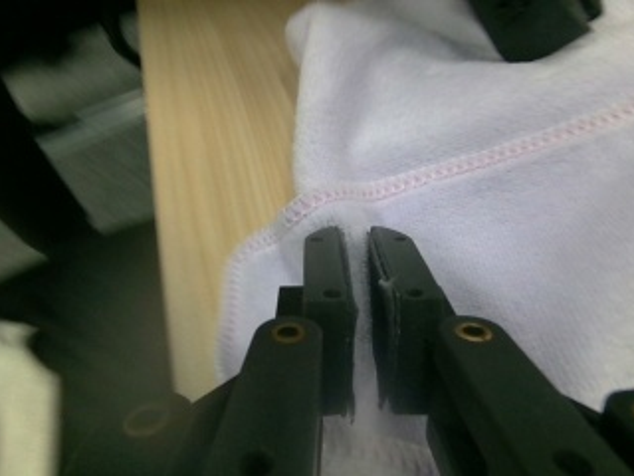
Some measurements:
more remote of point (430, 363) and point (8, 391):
point (8, 391)
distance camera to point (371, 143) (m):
0.141
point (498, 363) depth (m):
0.061
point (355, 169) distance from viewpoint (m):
0.136
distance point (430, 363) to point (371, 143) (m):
0.084
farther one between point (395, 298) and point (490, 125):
point (490, 125)
